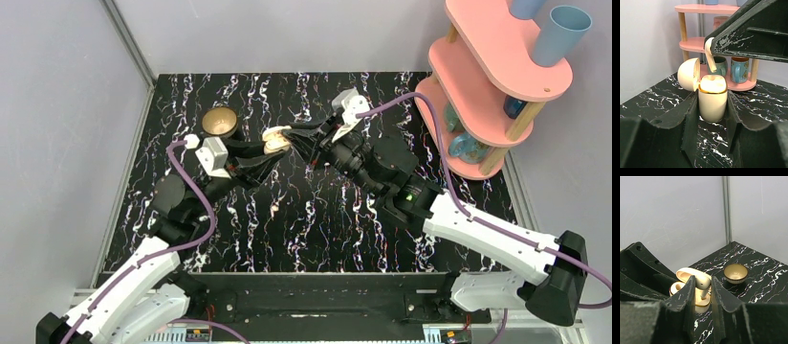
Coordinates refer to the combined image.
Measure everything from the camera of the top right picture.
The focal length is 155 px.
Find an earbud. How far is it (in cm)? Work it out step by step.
Pixel: (710, 59)
Edge pixels: (708, 39), (711, 72)
Size in pixels = √((711 − 708)² + (72 − 39)²) = 33 px
Actual size ≈ 3.1 cm
Depth = focal length × actual size / size in pixels = 155 × 3.1 / 33 = 14.6 cm
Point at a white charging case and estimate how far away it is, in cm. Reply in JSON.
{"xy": [712, 102], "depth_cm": 11.0}
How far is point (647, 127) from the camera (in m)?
0.039
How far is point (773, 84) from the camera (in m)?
0.782
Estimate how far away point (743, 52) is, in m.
0.137
